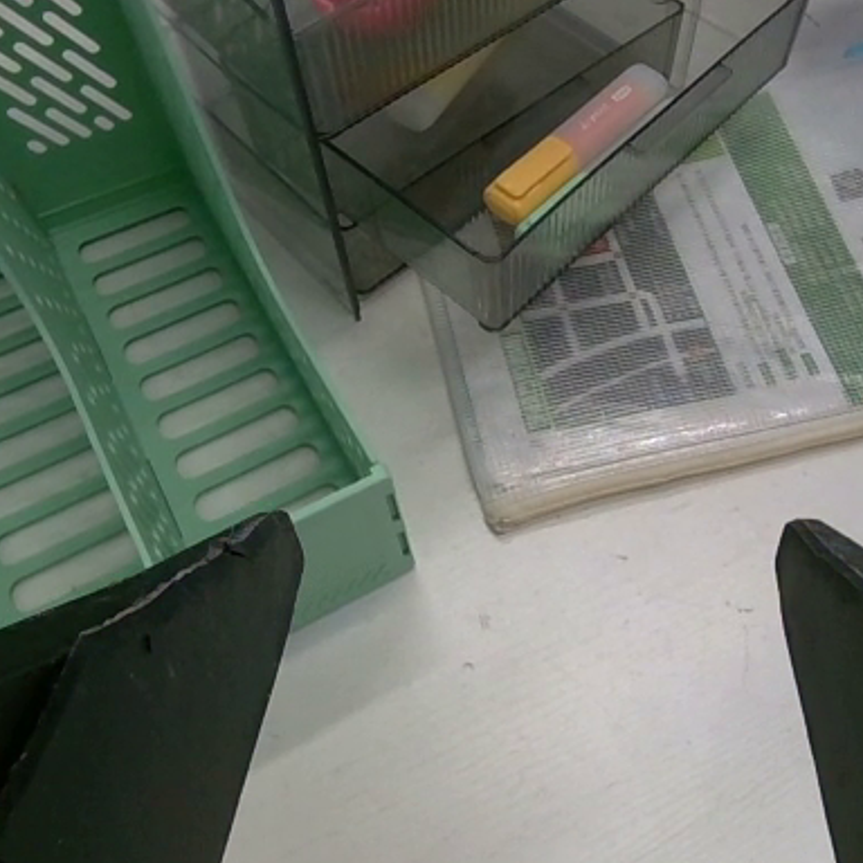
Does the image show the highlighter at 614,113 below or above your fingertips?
above
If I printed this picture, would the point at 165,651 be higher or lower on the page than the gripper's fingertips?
lower
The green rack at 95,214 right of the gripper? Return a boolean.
false
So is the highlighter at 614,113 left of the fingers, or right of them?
right
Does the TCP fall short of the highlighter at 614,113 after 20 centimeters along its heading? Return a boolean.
true
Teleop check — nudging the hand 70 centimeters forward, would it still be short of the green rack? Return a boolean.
false
